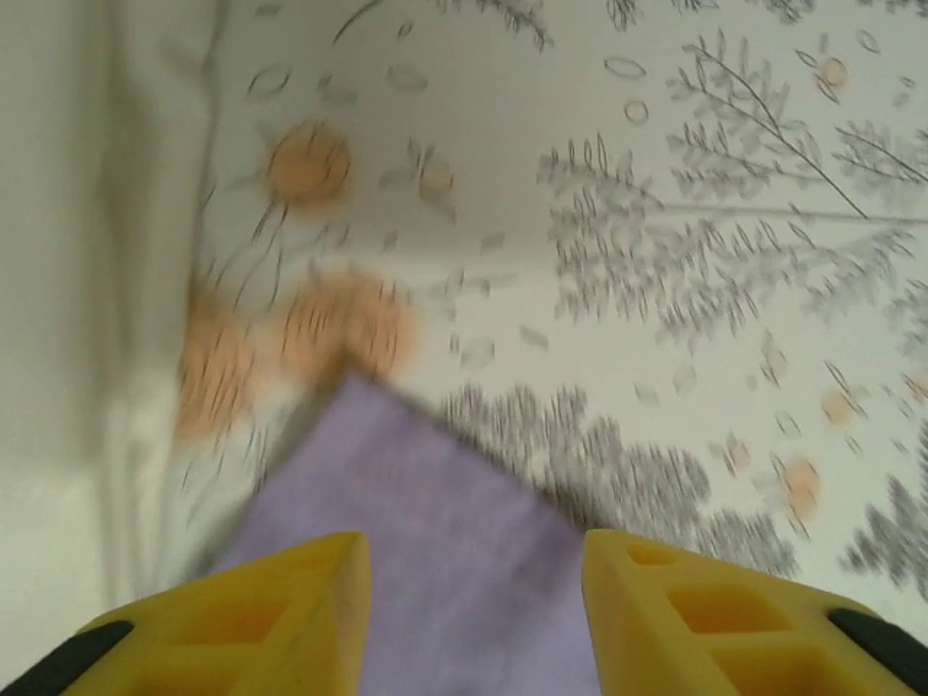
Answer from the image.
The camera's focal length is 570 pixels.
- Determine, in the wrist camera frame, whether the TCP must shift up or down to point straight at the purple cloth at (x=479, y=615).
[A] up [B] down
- [B] down
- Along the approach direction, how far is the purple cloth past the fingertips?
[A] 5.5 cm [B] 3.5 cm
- [B] 3.5 cm
